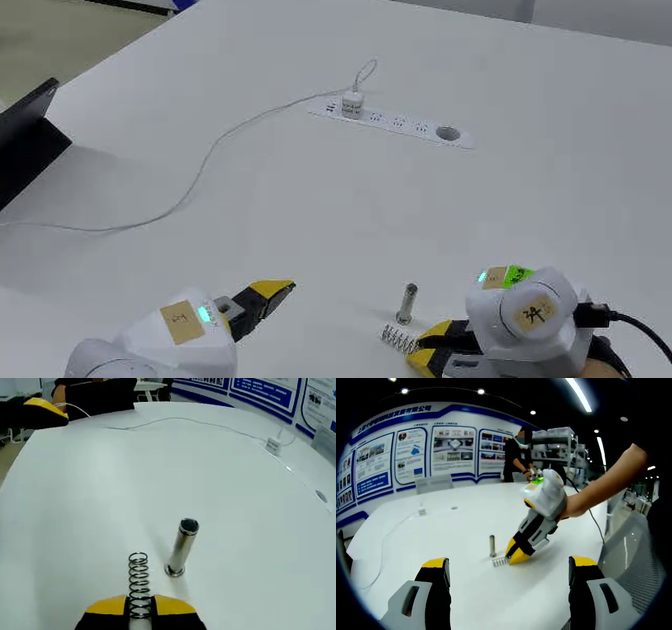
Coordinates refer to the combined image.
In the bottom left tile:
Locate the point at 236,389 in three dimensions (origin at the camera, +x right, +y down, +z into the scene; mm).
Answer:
(1133, -1775, 2127)

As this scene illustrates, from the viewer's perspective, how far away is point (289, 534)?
181mm

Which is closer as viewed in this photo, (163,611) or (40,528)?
(163,611)

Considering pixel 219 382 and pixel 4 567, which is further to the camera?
pixel 219 382

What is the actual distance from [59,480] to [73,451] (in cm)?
9.6

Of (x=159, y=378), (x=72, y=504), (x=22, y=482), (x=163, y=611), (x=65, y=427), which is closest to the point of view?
(x=163, y=611)

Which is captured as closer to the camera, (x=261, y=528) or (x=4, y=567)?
(x=4, y=567)

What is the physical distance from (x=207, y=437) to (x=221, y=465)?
5.01 inches

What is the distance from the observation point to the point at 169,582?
0.423 feet

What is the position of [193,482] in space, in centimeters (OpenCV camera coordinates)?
(3.5, -2.9, 23.1)

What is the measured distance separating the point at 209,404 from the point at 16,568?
3498mm

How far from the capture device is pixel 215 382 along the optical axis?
244.7 cm

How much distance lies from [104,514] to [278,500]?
0.807 ft

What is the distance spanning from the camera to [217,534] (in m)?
0.170

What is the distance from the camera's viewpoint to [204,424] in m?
0.452

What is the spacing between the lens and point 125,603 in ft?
0.287

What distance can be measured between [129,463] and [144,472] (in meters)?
0.034

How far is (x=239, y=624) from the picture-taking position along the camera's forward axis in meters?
0.105

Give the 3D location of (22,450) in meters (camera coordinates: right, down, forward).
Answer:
(-0.337, -0.138, 0.292)

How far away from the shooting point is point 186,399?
3.459 metres

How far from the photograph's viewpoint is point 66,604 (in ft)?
0.329

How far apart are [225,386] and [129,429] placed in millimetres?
2851

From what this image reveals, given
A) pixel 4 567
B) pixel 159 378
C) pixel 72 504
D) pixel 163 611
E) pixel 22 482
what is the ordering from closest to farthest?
pixel 163 611 → pixel 4 567 → pixel 72 504 → pixel 22 482 → pixel 159 378
